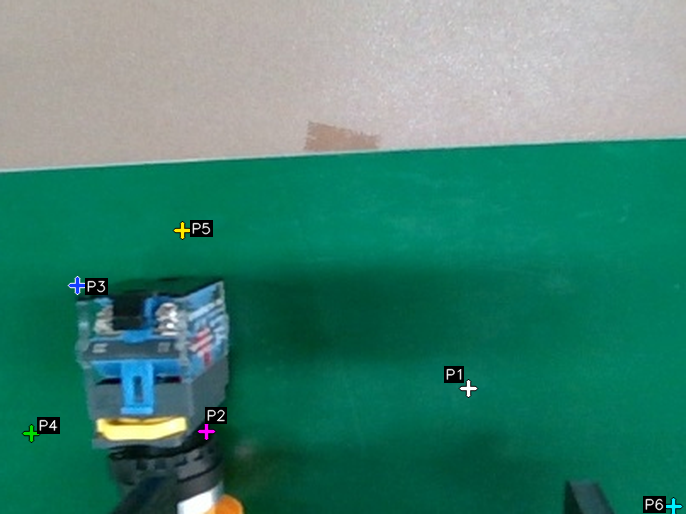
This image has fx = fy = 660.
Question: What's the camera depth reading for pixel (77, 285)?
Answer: about 211 millimeters

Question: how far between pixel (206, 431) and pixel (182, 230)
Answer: about 61 millimeters

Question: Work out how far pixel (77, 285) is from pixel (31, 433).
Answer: about 51 millimeters

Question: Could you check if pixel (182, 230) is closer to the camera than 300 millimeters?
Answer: yep

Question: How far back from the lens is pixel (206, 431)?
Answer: about 205 millimeters

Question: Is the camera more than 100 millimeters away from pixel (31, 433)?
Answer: yep

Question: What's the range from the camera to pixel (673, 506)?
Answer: about 193 millimeters

